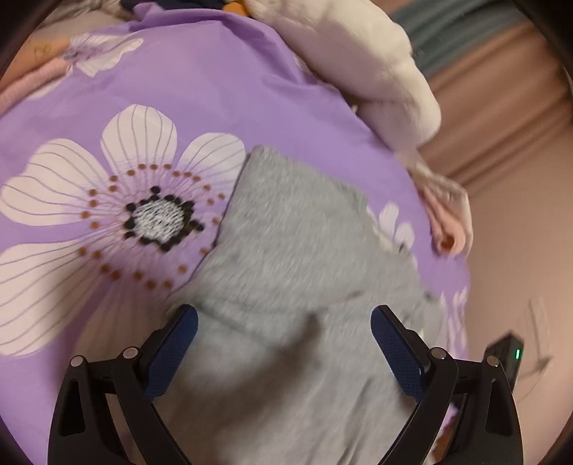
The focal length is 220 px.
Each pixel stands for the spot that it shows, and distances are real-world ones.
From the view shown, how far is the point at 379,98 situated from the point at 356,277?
32.1 centimetres

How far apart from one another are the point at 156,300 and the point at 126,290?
18mm

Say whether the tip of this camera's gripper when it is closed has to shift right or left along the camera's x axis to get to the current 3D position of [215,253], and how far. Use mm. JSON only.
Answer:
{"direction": "left", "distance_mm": 46}

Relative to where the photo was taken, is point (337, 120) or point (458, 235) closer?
point (337, 120)

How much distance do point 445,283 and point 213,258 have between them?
0.624 metres

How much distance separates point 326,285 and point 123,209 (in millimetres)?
173

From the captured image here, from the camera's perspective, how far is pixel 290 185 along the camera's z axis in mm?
209

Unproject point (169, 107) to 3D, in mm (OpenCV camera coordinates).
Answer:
(-113, -134, 163)

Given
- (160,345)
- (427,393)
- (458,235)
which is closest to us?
(427,393)

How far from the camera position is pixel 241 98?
0.238 meters

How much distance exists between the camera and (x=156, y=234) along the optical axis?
0.391ft

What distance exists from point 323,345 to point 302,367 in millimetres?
27

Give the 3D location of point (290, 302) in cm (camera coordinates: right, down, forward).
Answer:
(0.3, 4.3, 16.2)

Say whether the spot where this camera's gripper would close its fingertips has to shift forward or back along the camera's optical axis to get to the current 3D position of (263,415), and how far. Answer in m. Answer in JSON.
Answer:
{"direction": "back", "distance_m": 0.025}

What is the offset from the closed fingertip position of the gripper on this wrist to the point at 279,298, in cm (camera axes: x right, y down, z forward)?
(-0.4, 0.5, 2.7)

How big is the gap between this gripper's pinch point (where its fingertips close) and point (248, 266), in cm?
3.9

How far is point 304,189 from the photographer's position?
230 mm

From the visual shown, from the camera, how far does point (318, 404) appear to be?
5.19 inches

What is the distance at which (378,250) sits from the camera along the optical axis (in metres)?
0.298

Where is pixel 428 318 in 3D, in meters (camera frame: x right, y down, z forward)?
(0.246, 0.128, 0.308)

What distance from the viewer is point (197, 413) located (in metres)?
0.085

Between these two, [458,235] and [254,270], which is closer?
[254,270]

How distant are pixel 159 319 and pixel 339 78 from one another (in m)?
0.427

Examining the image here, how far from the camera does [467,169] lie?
104.0 cm

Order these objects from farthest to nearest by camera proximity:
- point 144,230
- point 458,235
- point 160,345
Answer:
point 458,235
point 144,230
point 160,345

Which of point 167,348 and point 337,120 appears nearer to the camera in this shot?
point 167,348

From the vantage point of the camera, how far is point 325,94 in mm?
306
